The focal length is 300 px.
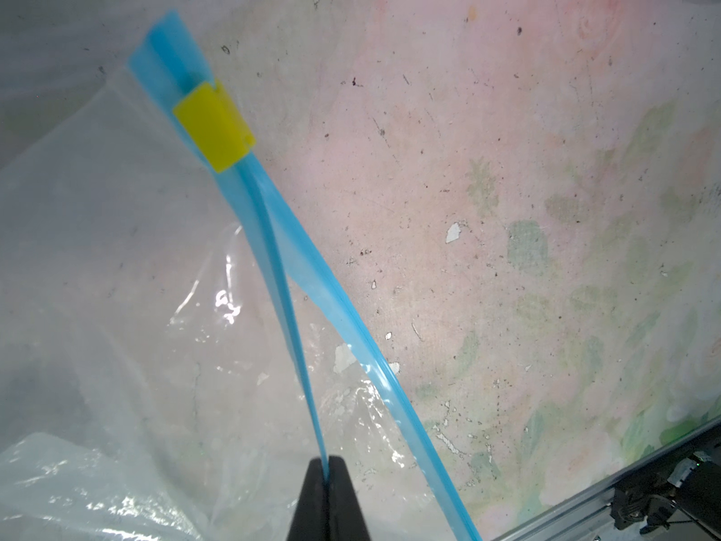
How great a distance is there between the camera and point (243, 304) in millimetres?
158

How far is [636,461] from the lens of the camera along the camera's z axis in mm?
370

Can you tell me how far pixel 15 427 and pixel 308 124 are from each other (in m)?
0.20

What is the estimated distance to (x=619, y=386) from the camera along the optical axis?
0.32m

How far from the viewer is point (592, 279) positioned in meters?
0.26

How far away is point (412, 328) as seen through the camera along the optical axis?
20.6 centimetres

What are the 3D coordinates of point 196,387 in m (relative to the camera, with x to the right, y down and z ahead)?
(-0.093, 0.062, 0.157)

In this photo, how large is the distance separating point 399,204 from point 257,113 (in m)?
0.09

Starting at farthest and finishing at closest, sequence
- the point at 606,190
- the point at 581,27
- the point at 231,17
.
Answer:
the point at 606,190, the point at 581,27, the point at 231,17

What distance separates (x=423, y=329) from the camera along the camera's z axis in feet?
0.69

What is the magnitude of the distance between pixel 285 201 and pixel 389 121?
0.07 metres

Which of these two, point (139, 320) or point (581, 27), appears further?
point (581, 27)

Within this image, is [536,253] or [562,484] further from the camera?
[562,484]

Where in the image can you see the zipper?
[278, 262]

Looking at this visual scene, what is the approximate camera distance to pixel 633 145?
244 mm

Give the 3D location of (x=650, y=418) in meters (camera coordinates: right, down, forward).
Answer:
(0.309, 0.150, 0.356)

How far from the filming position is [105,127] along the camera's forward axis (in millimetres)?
120

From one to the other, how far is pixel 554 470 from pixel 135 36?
44.2cm
